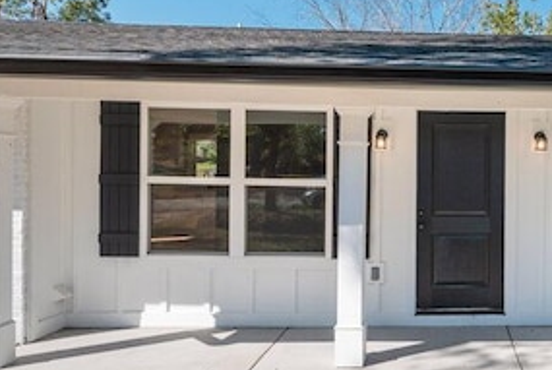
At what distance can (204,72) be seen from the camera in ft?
15.9

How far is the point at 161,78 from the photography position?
492 cm

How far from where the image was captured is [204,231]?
6.95 m

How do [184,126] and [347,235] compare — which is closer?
[347,235]

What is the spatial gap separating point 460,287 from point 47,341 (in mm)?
4023

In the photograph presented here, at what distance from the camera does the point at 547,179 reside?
6.39m

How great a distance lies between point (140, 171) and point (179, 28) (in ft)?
7.64

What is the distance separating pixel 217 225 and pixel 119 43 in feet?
6.50

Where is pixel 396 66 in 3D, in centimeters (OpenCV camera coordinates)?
(88, -85, 463)

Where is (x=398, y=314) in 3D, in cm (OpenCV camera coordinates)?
(128, 136, 655)

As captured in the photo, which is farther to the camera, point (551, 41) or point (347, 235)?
point (551, 41)

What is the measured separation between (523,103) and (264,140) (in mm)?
2852

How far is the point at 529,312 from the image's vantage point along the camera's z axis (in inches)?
250

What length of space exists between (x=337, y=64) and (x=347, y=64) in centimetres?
7

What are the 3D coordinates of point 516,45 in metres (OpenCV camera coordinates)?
(2.65, -1.55, 6.86)

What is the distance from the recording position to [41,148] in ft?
22.1

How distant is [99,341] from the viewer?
635 cm

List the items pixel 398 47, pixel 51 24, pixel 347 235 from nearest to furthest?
pixel 347 235 → pixel 398 47 → pixel 51 24

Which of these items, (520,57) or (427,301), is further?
(427,301)

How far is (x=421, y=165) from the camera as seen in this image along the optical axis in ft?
21.6

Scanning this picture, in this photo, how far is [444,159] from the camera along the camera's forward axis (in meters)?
6.58

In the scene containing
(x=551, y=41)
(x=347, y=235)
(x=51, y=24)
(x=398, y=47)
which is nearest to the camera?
(x=347, y=235)

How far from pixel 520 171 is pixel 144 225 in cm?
394
